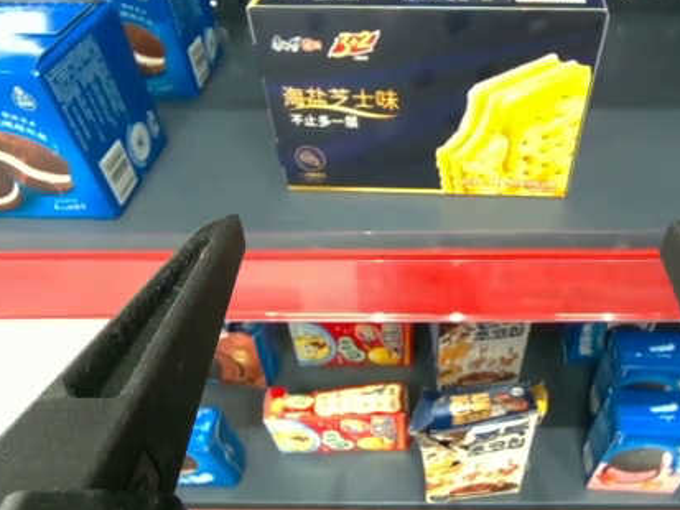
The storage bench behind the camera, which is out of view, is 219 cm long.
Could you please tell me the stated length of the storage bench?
The storage bench is stated to be 219 cm long.
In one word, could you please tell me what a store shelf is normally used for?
Display
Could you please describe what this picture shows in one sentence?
The picture shows boxes of packaged snacks on two grey shelf levels separated by a red strip, with dark gripper fingers at the edges of the view.
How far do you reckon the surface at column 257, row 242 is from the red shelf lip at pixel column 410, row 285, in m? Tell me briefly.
Estimated: 0.088 metres.
